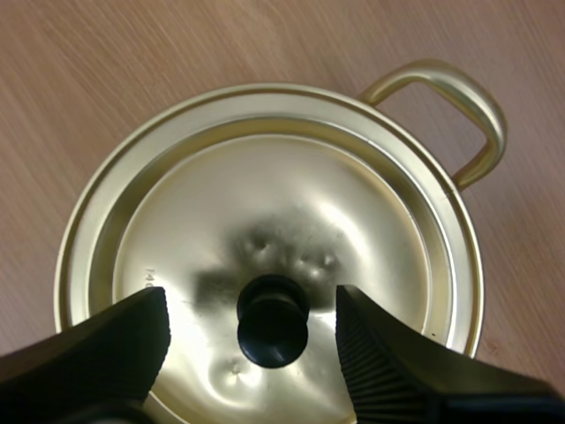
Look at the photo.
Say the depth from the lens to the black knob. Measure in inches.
4.3 inches.
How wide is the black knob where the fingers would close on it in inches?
0.8 inches.
